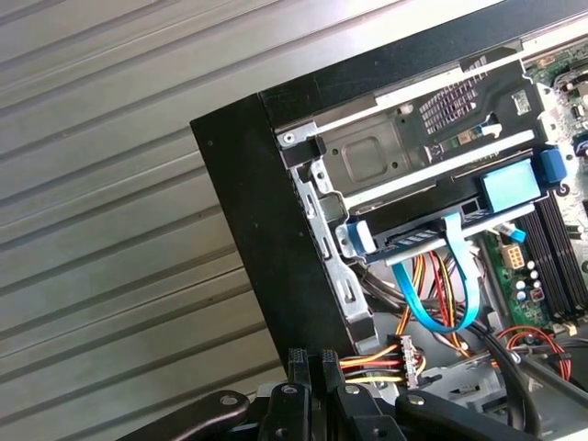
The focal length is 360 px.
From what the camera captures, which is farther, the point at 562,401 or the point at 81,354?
the point at 81,354

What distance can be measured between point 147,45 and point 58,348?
1.002 feet

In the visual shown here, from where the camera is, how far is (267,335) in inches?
13.81

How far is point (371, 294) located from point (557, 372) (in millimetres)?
173

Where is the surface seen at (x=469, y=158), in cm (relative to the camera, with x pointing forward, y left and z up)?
(19.0, -9.2, 3.5)

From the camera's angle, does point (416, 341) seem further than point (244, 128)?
Yes

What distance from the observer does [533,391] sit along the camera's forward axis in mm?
276

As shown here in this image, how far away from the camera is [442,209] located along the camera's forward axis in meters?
0.19

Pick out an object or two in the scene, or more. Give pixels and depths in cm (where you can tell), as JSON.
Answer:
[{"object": "disk", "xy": [508, 186], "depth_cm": 18.6}, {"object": "black connector", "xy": [406, 354], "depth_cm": 17.2}, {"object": "blue data cable", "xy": [471, 292]}]

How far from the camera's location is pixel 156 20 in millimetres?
341

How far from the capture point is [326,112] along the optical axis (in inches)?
6.76

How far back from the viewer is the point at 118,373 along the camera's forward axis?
35.2cm

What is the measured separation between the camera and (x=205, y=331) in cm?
35.0

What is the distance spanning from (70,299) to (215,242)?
153mm

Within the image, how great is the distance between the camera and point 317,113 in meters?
0.17

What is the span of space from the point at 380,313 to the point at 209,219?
186mm

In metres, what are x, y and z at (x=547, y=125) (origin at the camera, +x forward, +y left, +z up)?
(0.184, -0.130, 0.051)
